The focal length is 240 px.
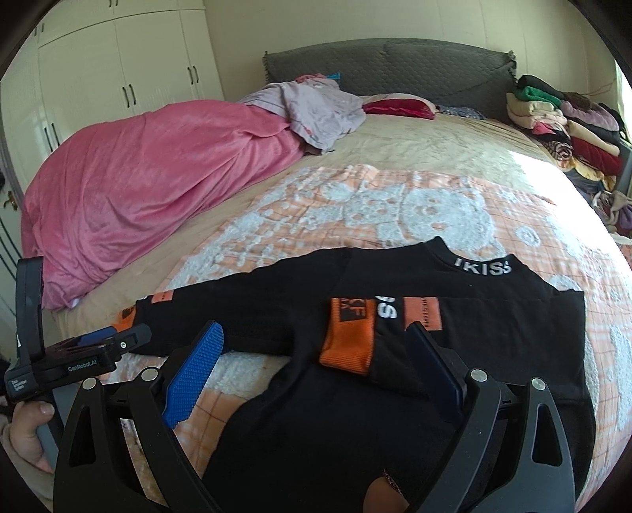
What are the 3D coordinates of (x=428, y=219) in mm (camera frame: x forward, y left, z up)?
(393, -203, 71)

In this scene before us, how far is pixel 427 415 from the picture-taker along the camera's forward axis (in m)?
0.16

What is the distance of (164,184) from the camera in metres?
0.44

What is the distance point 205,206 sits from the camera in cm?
56.6

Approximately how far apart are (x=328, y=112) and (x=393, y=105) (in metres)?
0.66

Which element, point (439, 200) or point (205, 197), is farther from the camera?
point (205, 197)

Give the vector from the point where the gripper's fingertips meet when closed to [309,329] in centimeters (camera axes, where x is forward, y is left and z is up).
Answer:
(12.0, 0.6, -3.8)

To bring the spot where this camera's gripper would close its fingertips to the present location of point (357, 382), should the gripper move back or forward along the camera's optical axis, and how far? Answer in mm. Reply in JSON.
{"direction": "forward", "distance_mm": 77}

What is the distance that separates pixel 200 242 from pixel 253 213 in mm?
124

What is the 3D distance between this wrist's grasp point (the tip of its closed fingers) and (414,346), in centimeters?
5.4

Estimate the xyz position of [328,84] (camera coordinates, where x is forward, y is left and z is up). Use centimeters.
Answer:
(133.4, -9.7, 118.6)

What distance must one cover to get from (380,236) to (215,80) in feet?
9.30

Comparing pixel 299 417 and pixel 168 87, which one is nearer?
pixel 299 417

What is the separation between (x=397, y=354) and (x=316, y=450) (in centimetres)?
11.8

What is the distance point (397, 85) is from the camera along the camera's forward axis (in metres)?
1.43

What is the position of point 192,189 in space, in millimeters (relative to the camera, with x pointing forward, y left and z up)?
(493, 280, 161)

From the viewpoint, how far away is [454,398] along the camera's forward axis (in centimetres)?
6.1

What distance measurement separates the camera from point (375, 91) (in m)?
1.53

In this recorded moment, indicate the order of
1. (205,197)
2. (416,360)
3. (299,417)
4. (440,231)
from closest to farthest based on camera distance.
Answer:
(416,360), (299,417), (440,231), (205,197)

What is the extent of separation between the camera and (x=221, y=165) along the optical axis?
52.4 centimetres

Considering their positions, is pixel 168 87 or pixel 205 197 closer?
pixel 205 197

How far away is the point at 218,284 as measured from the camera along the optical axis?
0.34 metres

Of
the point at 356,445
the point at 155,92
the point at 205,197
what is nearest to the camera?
the point at 356,445

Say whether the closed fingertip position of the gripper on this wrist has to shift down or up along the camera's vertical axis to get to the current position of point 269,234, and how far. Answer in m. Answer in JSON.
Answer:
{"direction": "up", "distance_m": 0.081}

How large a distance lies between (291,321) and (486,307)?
9.07 inches

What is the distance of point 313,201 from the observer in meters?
0.49

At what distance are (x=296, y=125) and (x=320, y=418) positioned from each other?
2.564 feet
